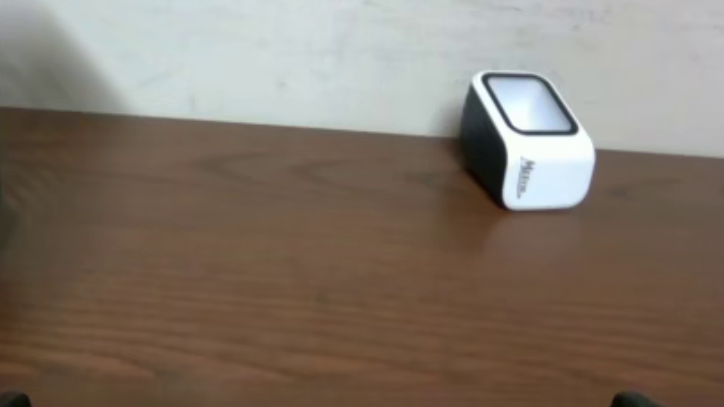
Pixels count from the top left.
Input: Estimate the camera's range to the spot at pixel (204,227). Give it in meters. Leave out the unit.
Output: 0.432
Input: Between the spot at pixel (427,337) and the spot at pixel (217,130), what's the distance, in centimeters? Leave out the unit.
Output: 32.9
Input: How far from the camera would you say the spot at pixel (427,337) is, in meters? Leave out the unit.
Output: 0.365
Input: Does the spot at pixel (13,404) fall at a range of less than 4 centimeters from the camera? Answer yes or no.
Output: no
